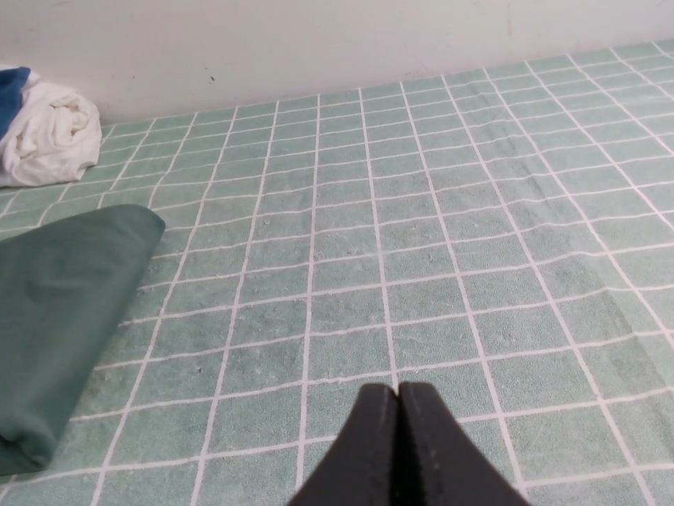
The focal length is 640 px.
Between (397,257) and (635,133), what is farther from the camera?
(635,133)

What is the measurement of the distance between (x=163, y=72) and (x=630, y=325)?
23.64 inches

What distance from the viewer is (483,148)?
1.838ft

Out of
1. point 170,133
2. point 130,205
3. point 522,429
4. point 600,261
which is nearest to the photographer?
point 522,429

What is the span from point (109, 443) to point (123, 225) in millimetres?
169

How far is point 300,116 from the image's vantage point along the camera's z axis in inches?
27.56

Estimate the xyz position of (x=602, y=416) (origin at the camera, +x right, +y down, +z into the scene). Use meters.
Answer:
(0.124, 0.077, 0.292)

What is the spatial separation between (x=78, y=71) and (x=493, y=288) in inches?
22.98

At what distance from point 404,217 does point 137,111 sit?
0.439m

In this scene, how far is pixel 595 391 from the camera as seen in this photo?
30.5 centimetres

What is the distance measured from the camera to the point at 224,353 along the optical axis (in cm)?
37.9

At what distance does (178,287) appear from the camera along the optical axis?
446 millimetres

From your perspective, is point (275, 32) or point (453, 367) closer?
point (453, 367)

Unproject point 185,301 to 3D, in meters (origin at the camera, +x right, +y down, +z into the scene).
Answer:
(-0.100, 0.033, 0.431)

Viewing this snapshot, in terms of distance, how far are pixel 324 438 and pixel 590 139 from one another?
0.373 meters

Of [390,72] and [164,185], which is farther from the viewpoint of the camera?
[390,72]

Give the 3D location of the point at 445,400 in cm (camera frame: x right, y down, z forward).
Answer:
(5.5, 7.4, 31.7)

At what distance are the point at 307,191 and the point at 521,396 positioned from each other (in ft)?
0.944

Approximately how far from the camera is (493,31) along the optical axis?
0.715 metres

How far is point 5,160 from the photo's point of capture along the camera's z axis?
0.662 metres

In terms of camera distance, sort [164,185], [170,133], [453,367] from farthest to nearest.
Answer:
[170,133], [164,185], [453,367]

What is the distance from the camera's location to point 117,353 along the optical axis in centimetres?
39.6

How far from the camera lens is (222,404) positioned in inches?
13.50
